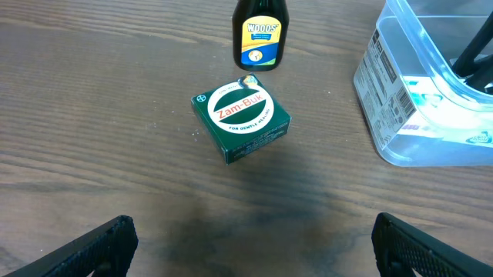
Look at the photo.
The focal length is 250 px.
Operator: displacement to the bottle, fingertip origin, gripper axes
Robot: 1.1 cm to the right / 7.2 cm up / 17.3 cm forward
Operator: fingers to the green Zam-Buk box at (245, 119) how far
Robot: 12.4 cm
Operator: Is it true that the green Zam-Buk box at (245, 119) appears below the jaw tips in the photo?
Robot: no
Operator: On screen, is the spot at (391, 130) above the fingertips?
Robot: yes
